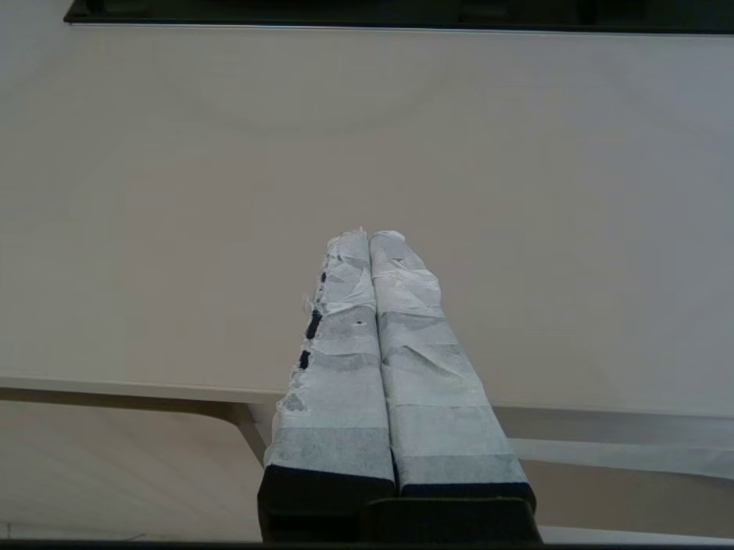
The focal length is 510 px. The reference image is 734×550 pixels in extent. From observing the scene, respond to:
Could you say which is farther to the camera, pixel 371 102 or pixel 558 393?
pixel 371 102

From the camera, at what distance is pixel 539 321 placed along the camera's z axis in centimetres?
25.4

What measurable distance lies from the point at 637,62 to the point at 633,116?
0.193 ft

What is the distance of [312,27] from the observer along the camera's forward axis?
15.11 inches

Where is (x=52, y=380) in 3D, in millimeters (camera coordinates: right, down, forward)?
(-145, 49, 222)

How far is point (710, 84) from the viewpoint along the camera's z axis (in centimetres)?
36.0

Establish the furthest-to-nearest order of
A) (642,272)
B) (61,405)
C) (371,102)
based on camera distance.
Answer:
(371,102) → (642,272) → (61,405)

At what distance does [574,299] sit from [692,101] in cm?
18.8

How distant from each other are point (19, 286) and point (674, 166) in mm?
376

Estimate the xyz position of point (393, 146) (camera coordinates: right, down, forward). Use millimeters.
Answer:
(16, -79, 317)

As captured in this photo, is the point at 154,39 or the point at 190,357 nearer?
the point at 190,357

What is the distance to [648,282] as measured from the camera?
269mm

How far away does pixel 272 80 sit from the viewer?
0.35 meters

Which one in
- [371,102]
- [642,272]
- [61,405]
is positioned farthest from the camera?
[371,102]

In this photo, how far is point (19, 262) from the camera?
258 millimetres

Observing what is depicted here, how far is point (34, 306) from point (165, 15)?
0.26 metres

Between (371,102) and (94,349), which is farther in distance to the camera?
(371,102)

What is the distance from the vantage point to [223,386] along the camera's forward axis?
0.739ft

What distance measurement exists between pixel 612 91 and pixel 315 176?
0.695 feet

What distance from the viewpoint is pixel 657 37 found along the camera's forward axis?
1.271ft

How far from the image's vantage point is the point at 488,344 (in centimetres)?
24.6

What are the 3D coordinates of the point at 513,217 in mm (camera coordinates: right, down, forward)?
(81, -32, 290)
